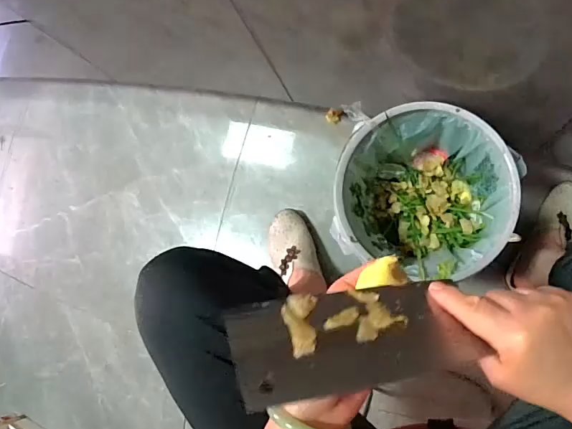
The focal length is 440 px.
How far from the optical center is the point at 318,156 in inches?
34.76

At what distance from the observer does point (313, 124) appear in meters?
0.908

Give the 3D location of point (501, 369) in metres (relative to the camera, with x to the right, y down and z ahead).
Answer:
(0.144, 0.107, 0.261)

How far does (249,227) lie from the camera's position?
0.903 meters

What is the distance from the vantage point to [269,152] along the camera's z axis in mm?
926

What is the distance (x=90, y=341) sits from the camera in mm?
990

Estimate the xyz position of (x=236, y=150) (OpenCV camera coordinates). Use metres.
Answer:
(-0.111, -0.137, 0.950)

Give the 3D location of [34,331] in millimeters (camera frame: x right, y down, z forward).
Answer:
(-719, 287, 1051)

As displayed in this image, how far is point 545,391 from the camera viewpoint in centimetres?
24.3

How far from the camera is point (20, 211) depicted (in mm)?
1132

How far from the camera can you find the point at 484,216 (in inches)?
25.37

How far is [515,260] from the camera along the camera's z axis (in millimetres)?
748
